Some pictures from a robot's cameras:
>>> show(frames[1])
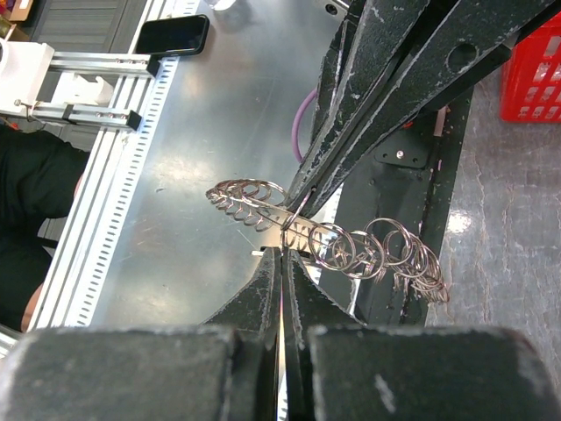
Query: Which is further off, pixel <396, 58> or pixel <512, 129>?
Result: Pixel <512, 129>.
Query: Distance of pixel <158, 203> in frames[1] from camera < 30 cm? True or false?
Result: False.
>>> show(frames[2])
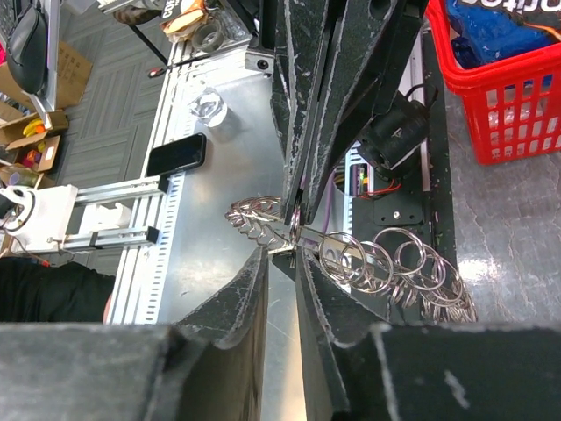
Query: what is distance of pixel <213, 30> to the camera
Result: 88.3 cm.
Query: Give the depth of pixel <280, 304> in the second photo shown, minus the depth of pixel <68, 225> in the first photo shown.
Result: -10.1 cm.
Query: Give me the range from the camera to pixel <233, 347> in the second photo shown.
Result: 4.8 cm.
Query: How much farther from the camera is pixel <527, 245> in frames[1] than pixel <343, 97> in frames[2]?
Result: 30.8 cm.
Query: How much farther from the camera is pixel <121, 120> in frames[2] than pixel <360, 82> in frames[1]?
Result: 224.7 cm.
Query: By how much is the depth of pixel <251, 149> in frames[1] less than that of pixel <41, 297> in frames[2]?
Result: 26.8 cm.
